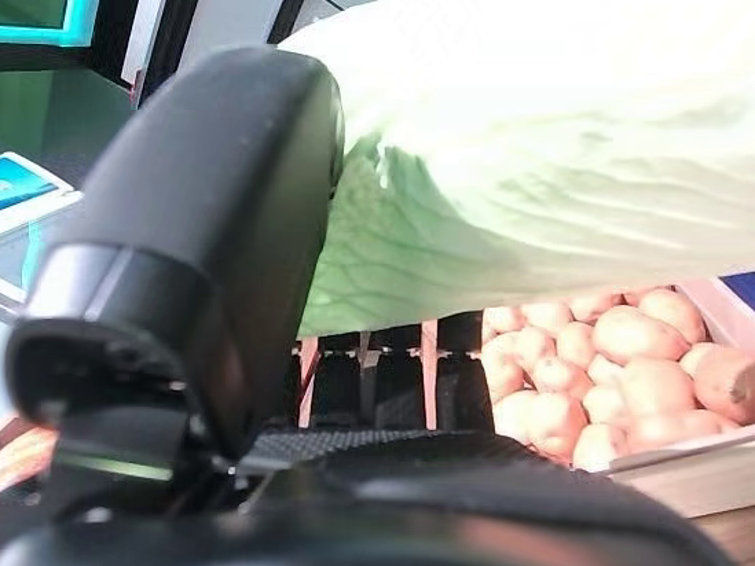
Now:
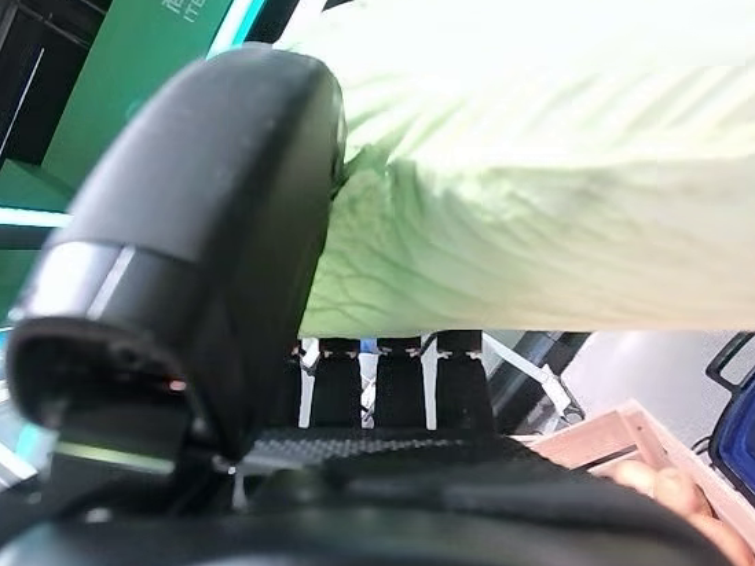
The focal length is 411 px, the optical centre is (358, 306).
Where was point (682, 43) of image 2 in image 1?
out of view
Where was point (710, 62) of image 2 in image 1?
out of view
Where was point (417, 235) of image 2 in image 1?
moved
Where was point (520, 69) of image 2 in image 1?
out of view
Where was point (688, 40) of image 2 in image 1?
out of view
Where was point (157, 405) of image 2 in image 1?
on the gripper
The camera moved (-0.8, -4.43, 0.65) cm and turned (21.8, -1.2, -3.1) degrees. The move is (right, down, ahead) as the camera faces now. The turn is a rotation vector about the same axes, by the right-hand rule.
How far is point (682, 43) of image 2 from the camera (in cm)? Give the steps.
In image 1: out of view, so can't triangulate
Depth by eye: about 8.2 cm
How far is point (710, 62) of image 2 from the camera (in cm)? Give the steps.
In image 1: out of view, so can't triangulate
Depth by eye: about 7.8 cm
